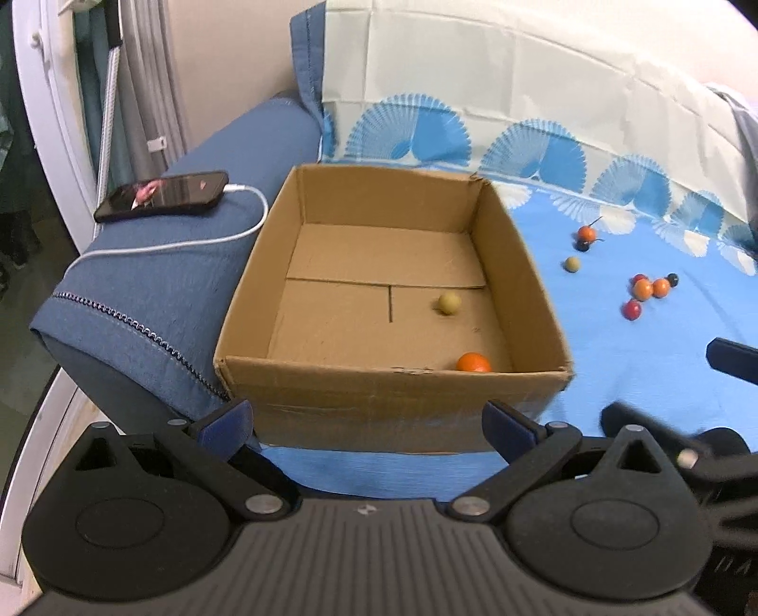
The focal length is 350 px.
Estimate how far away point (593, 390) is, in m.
0.375
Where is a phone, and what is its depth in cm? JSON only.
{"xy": [195, 193], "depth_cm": 32.8}
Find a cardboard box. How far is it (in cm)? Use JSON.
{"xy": [335, 339], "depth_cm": 39.5}
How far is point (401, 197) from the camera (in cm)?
50.0
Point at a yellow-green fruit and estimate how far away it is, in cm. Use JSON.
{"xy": [448, 302], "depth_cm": 41.8}
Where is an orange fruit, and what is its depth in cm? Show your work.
Pixel: (477, 360)
Endpoints: (457, 361), (489, 363)
Size in pixels = sqrt((489 - 457)^2 + (363 - 361)^2) = 32 px
Real size: about 3.2 cm
Distance = focal length * real size / size in pixels = 350 * 3.2 / 32 = 35.0 cm
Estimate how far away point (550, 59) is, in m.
0.538
